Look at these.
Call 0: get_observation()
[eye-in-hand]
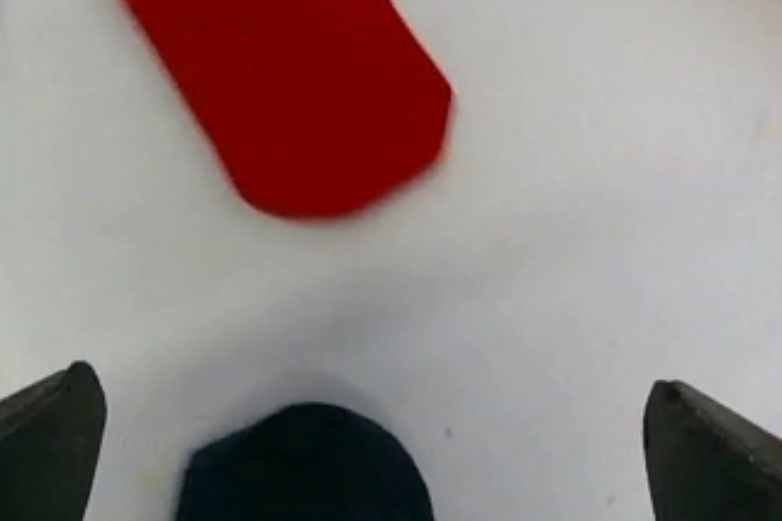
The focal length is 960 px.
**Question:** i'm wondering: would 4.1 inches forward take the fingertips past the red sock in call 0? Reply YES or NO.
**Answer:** NO

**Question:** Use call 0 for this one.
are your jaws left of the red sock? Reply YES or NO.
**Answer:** NO

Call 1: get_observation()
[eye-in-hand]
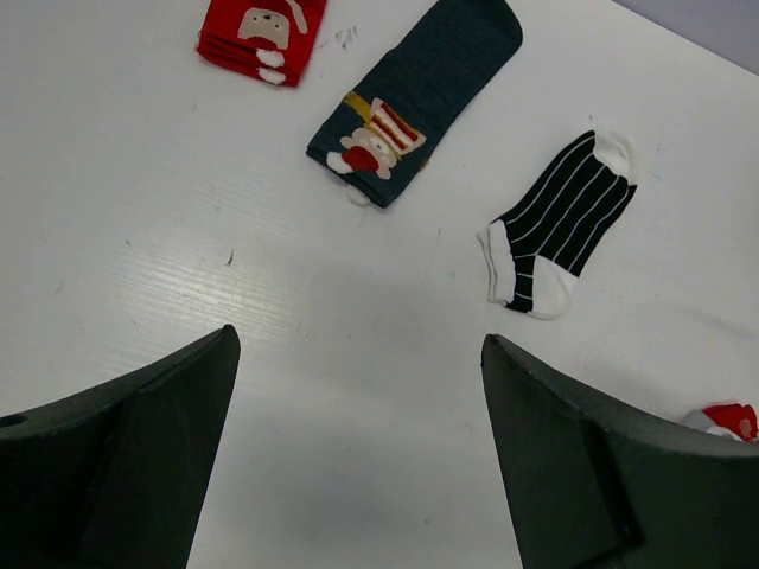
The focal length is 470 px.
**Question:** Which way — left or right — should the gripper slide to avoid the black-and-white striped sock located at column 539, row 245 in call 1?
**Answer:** left

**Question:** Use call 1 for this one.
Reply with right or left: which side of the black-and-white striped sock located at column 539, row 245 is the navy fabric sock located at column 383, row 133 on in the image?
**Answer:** left

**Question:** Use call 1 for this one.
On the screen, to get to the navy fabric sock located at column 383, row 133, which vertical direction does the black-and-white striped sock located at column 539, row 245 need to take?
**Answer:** up

